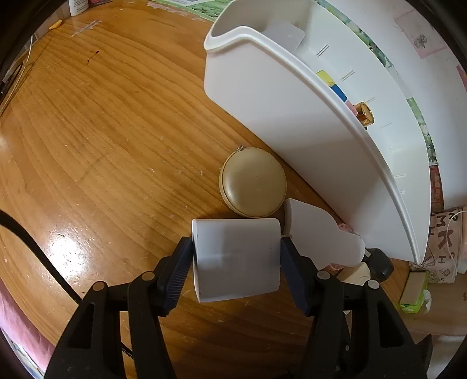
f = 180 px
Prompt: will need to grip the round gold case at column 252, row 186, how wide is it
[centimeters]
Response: I'd estimate 5.3cm.

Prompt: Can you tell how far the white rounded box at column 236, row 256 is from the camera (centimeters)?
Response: I'd estimate 10.1cm.

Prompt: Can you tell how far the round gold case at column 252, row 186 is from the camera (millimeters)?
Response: It's roughly 127mm from the lens.

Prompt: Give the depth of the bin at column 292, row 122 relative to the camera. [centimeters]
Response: About 10.8cm from the camera.

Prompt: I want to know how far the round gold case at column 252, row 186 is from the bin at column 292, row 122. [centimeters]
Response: Looks like 5.3cm.

